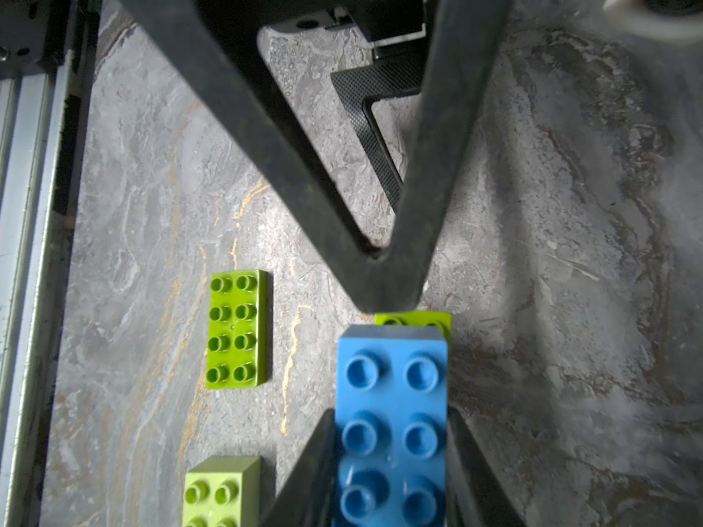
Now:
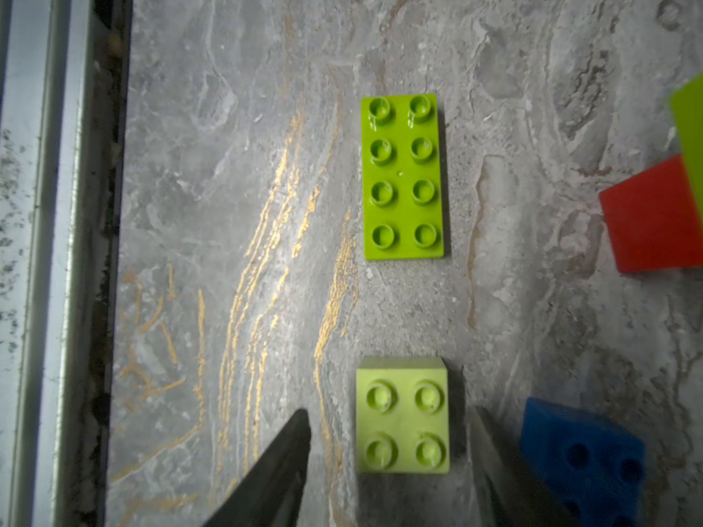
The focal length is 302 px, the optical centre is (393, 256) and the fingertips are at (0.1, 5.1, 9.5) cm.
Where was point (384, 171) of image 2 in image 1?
[222, 325]
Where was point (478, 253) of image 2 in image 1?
[290, 378]
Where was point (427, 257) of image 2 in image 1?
[248, 386]
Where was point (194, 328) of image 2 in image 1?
[101, 435]
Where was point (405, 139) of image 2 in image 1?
[235, 303]
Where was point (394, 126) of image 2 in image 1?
[230, 294]
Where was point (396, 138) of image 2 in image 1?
[230, 302]
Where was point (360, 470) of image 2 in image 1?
out of view
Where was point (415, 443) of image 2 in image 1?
out of view
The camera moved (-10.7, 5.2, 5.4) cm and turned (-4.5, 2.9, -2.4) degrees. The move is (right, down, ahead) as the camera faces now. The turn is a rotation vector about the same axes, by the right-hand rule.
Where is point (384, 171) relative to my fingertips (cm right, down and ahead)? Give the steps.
In image 1: (222, 325)
Lens distortion: small
Without the rotation = (222, 325) rotated by (4.5, -2.9, 2.4) degrees = (201, 295)
Parallax in x = 201 − 384 = -183 px
Pixels from centre = 201 − 393 = -192 px
Depth = (focal length × move right − pixels from centre × move ahead) / parallax = (302 × (-10.7) − (-192) × 5.4) / (-183) = (-3231.4 − (-1036.8)) / (-183) = -2194.6 / (-183) = 12.0 cm
Right of the camera ≈ -0.4 cm
Down from the camera ≈ -3.1 cm
Offset = (right, down, depth) − fingertips = (-0.4, -3.1, 12.0) − (0.1, 5.1, 9.5) = (-0.5, -8.2, 2.5) cm
Would closing now pinch that exact spot? no
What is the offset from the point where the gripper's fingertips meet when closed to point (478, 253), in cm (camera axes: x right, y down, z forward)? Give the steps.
In image 1: (290, 378)
Lens distortion: small
Without the rotation = (290, 378) rotated by (4.5, -2.9, 2.4) degrees = (271, 349)
Parallax in x = 271 − 478 = -207 px
Pixels from centre = 271 − 393 = -122 px
Depth = (focal length × move right − pixels from centre × move ahead) / parallax = (302 × (-10.7) − (-122) × 5.4) / (-207) = (-3231.4 − (-658.8)) / (-207) = -2572.6 / (-207) = 12.4 cm
Right of the camera = (x − centre x) × depth / focal length = (478 − 393) × 12.4 / 302 = 3.5 cm
Down from the camera = (y − centre y) × depth / focal length = (253 − 256) × 12.4 / 302 = -0.1 cm
Offset = (right, down, depth) − fingertips = (3.5, -0.1, 12.4) − (0.1, 5.1, 9.5) = (3.4, -5.2, 2.9) cm
Would closing now pinch that exact spot? no
